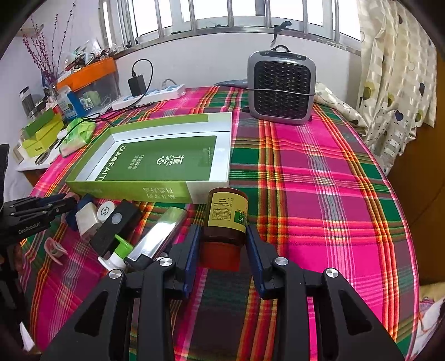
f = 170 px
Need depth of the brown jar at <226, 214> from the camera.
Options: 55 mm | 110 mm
110 mm

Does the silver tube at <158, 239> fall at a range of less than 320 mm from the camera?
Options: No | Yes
Yes

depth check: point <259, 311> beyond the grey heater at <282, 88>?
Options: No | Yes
No

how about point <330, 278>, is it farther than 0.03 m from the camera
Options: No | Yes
Yes

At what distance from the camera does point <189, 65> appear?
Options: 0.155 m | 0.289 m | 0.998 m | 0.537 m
0.537 m

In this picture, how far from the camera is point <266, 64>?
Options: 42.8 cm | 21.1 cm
21.1 cm

